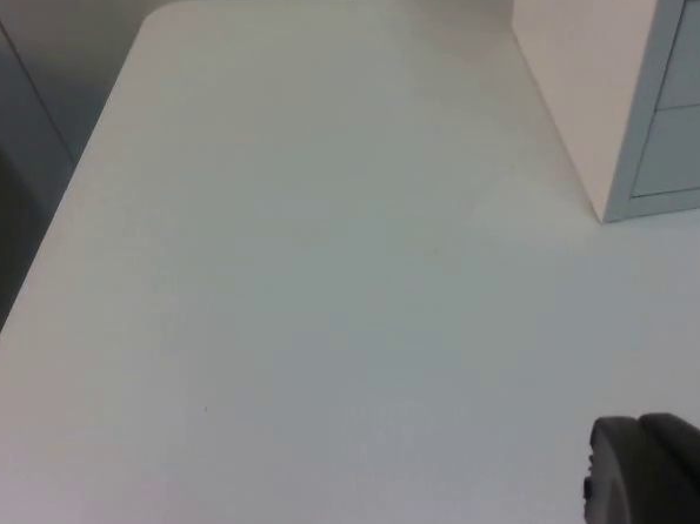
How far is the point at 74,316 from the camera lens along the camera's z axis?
49.9cm

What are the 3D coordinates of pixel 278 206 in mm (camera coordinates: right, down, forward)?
(-55, -43, 555)

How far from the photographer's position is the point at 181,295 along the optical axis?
504mm

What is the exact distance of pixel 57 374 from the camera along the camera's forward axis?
18.43 inches

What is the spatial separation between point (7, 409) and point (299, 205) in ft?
0.80

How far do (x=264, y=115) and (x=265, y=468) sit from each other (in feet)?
1.09

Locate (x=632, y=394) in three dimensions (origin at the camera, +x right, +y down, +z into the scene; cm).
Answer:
(16.5, 7.8, 42.4)

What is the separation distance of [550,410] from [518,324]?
0.06m

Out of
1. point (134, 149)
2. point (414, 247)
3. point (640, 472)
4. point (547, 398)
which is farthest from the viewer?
point (134, 149)

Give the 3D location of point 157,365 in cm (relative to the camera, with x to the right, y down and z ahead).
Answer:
(-12.4, 6.7, 46.6)

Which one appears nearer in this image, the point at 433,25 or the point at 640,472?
the point at 640,472

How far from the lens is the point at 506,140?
58.3 cm

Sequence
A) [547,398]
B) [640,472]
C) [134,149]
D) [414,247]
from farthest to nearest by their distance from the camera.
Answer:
[134,149], [414,247], [547,398], [640,472]

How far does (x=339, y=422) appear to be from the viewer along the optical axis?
1.402 ft

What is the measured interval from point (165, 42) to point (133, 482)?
0.47m

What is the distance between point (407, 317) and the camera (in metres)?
0.47

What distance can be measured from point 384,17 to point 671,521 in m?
0.69

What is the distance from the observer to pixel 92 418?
444mm

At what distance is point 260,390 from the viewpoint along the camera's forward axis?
0.45 meters

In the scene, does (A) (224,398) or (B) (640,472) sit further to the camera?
(A) (224,398)

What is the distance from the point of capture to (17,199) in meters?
0.98

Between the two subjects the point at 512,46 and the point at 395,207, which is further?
the point at 512,46

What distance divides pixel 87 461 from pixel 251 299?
0.14 m
